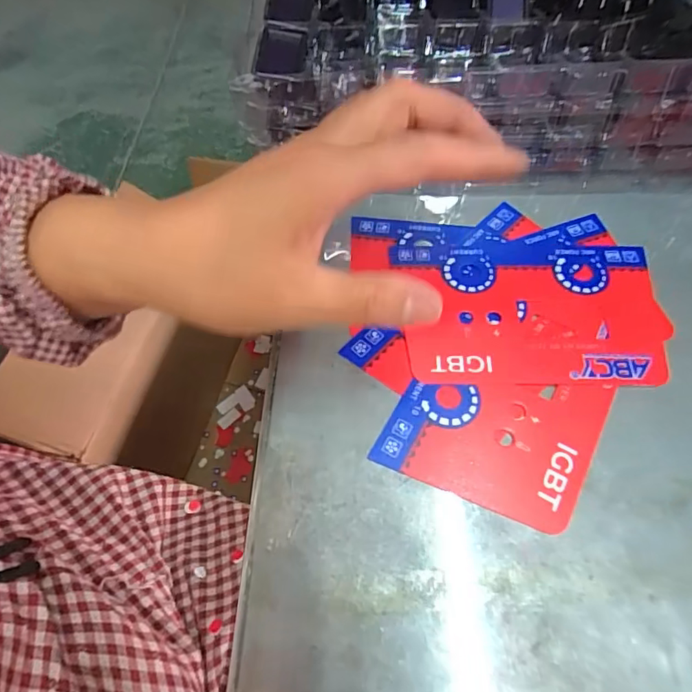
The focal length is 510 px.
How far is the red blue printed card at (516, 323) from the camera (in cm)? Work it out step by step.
Edges: (403, 334), (671, 338)
Physical size ≈ 14.3 cm
Apparent size = √((671 - 403)² + (338 - 334)²) = 268 px
Distance from the camera = focal length · physical size / apparent size = 510 · 14.3 / 268 = 27.2 cm
